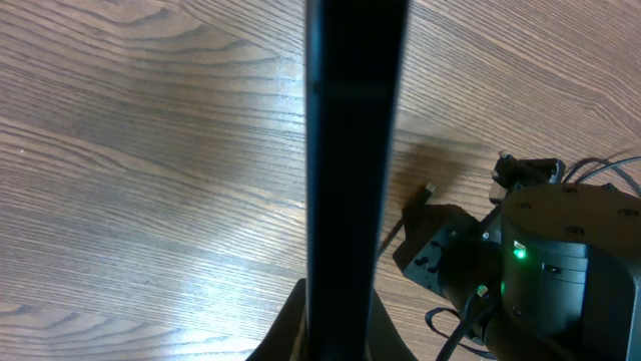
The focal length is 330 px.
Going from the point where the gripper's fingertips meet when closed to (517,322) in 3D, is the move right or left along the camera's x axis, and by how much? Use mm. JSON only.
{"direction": "right", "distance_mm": 102}

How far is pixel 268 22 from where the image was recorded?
0.895ft

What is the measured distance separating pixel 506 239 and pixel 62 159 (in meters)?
0.328

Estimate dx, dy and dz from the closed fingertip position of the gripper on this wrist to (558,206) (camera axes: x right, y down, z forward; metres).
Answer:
(0.114, -0.022, 0.059)

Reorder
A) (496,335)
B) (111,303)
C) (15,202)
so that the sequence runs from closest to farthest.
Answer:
(496,335)
(15,202)
(111,303)

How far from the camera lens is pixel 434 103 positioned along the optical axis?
32.4cm

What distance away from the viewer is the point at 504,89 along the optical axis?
336mm

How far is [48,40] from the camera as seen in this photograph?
9.61 inches

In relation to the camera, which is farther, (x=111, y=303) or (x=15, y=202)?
(x=111, y=303)

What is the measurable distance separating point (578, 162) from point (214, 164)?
0.412 m

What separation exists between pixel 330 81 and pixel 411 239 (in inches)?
9.34

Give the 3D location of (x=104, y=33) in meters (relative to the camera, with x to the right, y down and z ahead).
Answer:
(-0.168, -0.114, 0.250)

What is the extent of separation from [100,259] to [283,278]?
0.564ft

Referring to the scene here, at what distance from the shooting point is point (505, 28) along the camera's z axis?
0.319m

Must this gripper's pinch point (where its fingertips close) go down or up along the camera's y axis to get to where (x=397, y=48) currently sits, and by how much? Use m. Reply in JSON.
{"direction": "up", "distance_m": 0.050}

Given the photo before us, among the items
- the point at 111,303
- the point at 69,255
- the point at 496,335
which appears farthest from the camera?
the point at 111,303

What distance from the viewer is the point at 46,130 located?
0.259m

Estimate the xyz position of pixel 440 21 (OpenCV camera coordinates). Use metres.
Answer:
(0.111, -0.149, 0.303)

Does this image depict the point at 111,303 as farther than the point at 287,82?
Yes

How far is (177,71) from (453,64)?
0.833 feet

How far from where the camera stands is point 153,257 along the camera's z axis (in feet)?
1.003

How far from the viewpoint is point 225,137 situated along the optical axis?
29.0 centimetres

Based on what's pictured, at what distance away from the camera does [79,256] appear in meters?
0.291

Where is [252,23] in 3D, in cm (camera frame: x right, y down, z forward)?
(-5.7, -13.1, 27.1)

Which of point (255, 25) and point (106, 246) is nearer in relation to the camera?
point (255, 25)

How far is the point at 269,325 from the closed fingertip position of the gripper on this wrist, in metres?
0.291

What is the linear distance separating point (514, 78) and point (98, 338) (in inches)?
19.44
